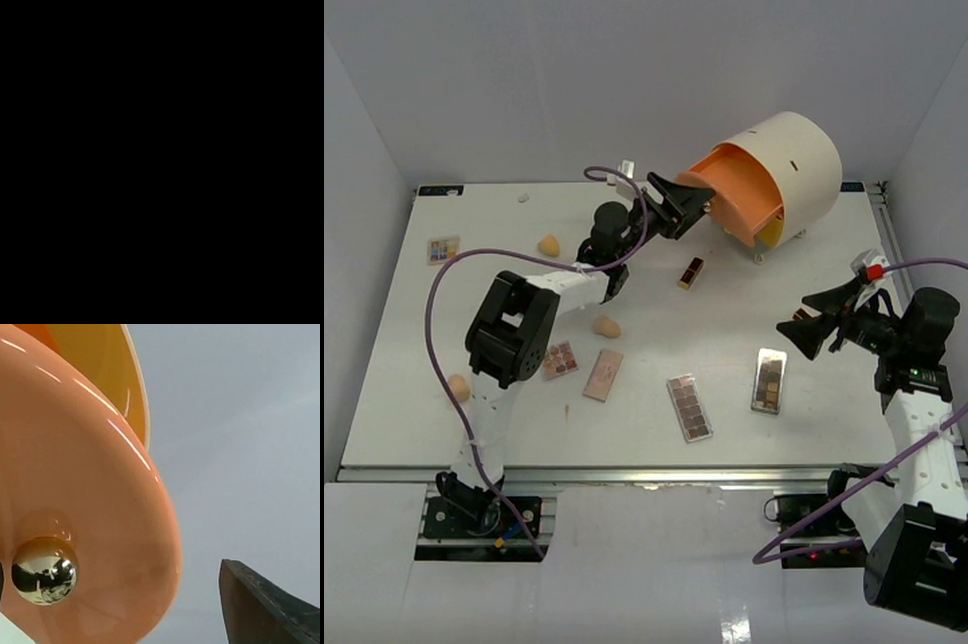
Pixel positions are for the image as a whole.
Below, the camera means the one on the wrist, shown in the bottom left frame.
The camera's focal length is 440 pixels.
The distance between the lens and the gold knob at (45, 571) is 0.14 meters.
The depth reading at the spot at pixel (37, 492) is 0.13 meters.
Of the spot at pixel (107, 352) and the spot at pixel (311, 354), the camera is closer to the spot at pixel (107, 352).
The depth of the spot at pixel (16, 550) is 0.14 meters.
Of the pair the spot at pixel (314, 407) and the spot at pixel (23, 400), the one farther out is the spot at pixel (314, 407).
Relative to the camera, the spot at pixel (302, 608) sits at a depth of 0.10 meters.
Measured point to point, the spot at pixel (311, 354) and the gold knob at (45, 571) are 0.58 meters apart.
